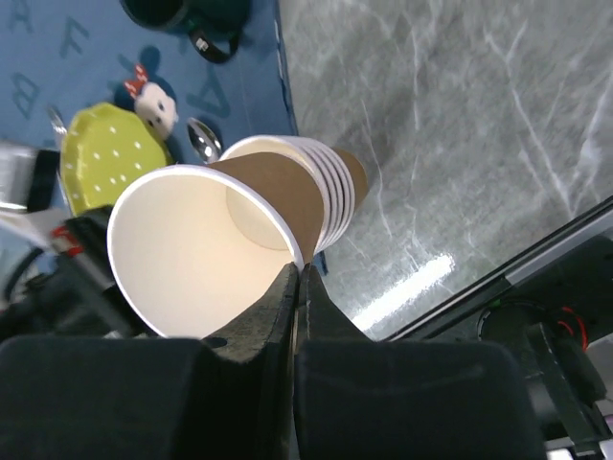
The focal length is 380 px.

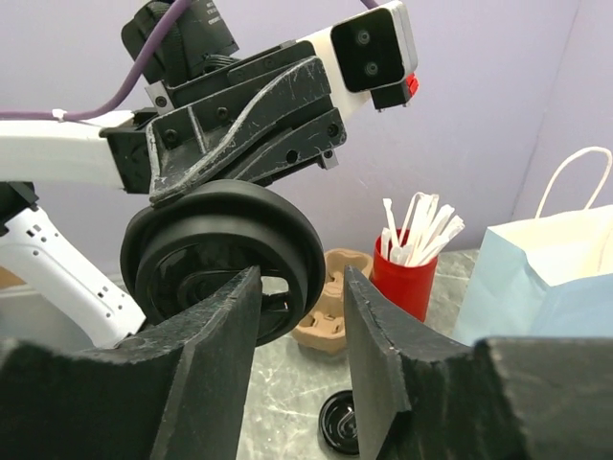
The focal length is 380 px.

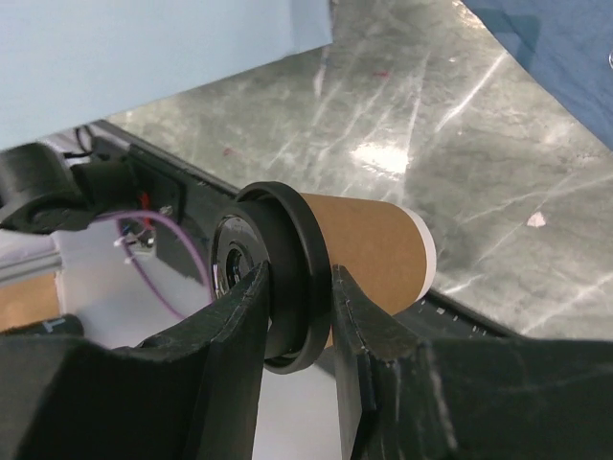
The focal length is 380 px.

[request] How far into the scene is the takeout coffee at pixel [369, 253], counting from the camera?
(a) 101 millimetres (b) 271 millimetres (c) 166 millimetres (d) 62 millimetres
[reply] c
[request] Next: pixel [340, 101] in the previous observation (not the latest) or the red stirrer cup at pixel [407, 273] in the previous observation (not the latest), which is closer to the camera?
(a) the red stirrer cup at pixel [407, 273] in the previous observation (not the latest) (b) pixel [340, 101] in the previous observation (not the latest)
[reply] b
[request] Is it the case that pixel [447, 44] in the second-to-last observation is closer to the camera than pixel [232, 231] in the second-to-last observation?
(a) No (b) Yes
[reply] a
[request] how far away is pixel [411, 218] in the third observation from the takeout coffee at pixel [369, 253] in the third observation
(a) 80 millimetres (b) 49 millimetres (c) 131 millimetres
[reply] b
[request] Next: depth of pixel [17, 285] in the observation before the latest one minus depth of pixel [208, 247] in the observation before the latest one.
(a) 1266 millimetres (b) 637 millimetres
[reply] b
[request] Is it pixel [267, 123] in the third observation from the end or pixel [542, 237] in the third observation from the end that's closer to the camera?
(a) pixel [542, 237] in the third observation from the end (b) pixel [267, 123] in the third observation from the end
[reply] a
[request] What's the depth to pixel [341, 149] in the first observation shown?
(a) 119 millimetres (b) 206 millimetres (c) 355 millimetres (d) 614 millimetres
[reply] c
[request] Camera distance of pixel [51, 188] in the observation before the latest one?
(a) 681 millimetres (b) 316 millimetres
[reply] a
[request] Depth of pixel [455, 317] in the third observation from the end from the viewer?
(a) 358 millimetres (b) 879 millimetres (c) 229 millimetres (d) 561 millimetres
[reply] a
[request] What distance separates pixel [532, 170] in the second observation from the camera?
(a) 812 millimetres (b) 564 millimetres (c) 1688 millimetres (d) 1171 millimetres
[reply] a
